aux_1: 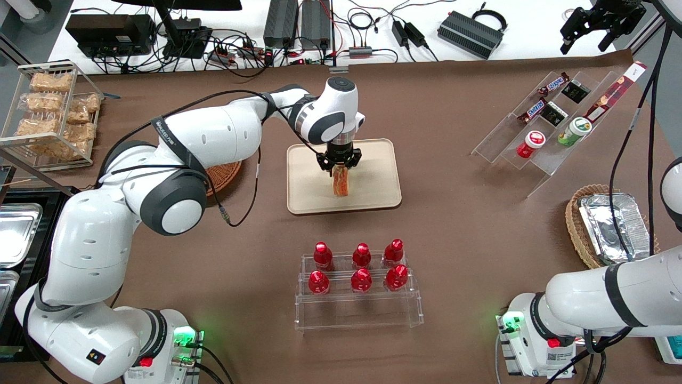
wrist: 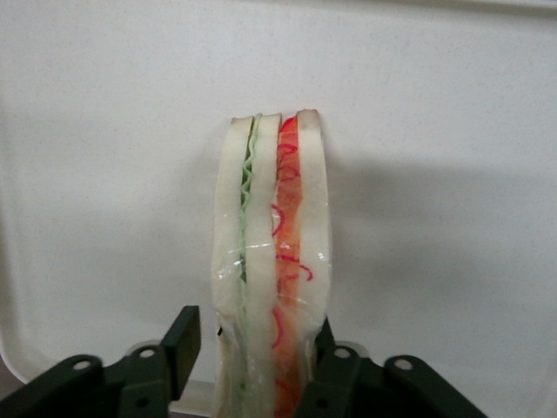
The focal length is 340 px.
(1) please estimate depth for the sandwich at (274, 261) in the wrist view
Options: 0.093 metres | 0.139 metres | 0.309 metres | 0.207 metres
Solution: 0.139 metres
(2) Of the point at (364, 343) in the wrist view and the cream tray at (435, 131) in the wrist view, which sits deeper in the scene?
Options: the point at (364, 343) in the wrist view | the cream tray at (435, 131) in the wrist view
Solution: the point at (364, 343) in the wrist view
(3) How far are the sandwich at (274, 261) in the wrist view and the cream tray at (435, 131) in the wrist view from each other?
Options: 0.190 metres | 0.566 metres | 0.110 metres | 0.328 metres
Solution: 0.110 metres
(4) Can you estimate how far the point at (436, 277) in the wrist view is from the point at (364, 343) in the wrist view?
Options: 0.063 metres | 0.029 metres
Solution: 0.063 metres
